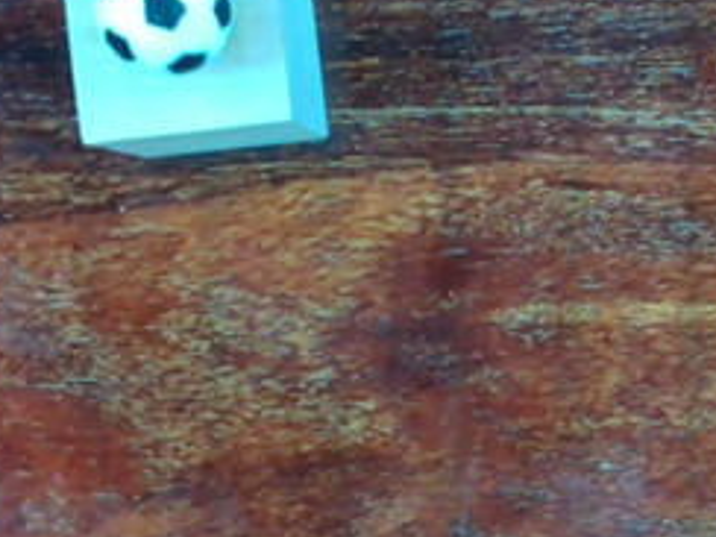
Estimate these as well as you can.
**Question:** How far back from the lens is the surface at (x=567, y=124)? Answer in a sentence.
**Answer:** I'd say 44.0 centimetres.

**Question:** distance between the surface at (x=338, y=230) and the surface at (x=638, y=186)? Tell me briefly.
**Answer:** approx 10.2 centimetres

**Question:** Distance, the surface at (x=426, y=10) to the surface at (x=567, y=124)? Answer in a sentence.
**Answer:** It comes to 6.1 centimetres.

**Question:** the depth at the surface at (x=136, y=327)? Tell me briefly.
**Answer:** Roughly 46.3 centimetres.

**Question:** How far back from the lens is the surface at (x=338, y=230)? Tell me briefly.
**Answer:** About 45.3 centimetres from the camera.

